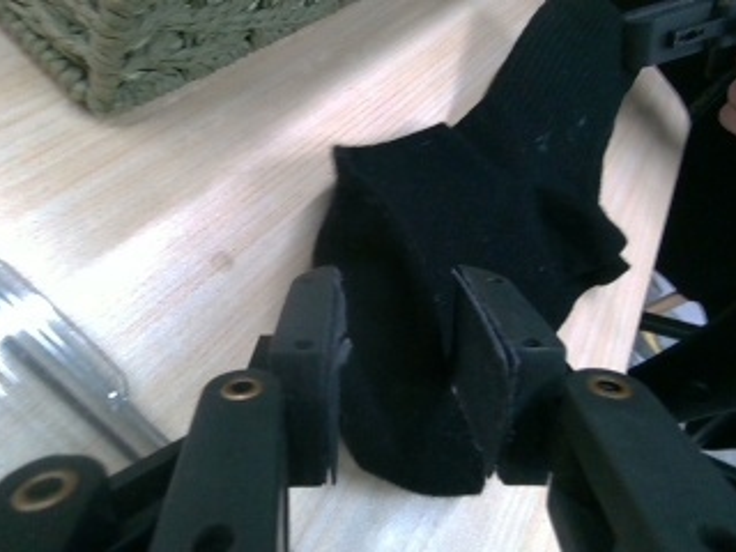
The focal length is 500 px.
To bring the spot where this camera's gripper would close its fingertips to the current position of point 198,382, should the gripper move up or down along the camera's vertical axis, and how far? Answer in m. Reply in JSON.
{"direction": "down", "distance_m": 0.019}

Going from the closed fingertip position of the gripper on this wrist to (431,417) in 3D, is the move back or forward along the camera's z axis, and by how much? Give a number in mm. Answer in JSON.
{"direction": "forward", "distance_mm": 21}

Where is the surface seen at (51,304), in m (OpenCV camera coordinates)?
(-0.071, 0.006, 0.109)

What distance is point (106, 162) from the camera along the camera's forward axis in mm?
128

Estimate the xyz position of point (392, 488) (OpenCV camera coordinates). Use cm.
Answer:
(0.7, 5.8, 13.6)

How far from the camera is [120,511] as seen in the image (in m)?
0.059

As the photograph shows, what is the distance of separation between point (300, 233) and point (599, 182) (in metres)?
0.181

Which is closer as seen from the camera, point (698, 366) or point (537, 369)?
point (537, 369)

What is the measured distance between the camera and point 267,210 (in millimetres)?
150

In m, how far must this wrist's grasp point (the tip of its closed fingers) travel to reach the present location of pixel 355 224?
0.049

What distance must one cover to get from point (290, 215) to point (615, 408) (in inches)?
4.38

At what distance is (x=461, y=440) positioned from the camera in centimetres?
13.6

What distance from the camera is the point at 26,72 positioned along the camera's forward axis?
0.407 feet

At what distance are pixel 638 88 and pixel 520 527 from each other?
1.064 feet

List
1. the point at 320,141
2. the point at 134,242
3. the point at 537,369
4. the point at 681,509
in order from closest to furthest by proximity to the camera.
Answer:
the point at 681,509 < the point at 537,369 < the point at 134,242 < the point at 320,141

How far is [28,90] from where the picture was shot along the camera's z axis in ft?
0.403

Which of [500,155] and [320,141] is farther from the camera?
[500,155]

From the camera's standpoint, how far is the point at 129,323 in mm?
118

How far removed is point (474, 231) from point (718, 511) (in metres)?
0.149

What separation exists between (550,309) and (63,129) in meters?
0.180

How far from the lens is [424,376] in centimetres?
14.2

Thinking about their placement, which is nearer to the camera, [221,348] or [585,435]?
[585,435]

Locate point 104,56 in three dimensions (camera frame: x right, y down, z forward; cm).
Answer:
(-6.0, -5.0, 11.1)

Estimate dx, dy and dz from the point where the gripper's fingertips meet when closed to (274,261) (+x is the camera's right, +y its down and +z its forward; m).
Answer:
(-0.033, -0.012, 0.032)

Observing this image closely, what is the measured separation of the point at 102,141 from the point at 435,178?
0.379 feet

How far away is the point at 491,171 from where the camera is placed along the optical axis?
0.212m

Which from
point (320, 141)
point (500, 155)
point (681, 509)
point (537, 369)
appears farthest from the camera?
point (500, 155)
